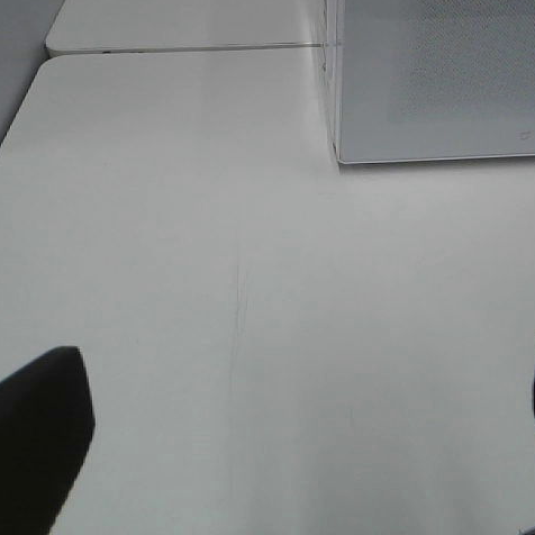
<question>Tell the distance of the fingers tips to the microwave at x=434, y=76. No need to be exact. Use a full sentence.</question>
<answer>The separation between the fingertips and the microwave measures 42 centimetres.</answer>
